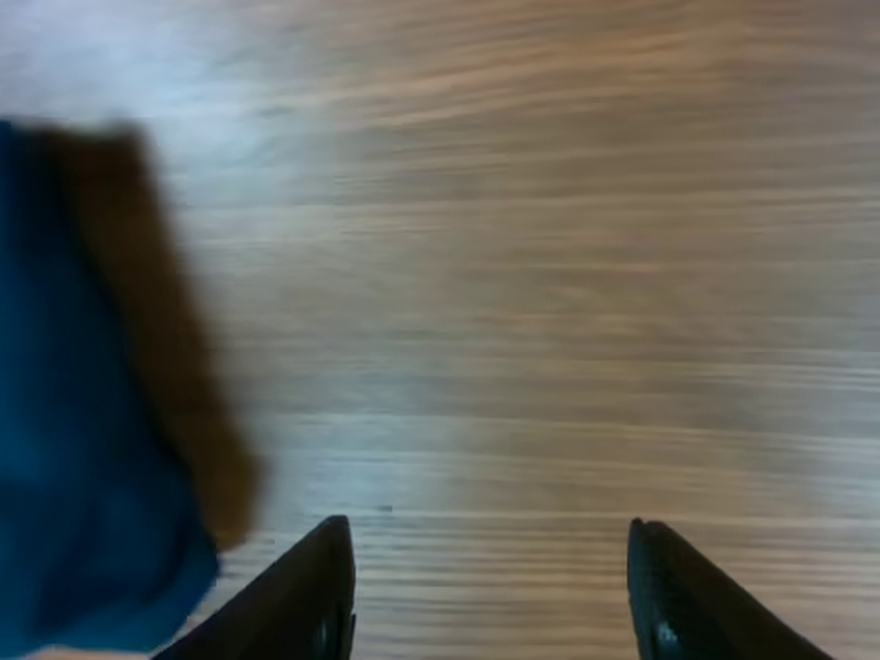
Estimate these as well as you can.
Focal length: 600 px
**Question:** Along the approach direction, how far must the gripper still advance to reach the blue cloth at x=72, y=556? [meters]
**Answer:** approximately 0.048 meters

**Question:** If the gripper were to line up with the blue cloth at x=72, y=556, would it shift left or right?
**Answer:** left

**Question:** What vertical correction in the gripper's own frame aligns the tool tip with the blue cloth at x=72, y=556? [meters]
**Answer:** 0.052 meters down

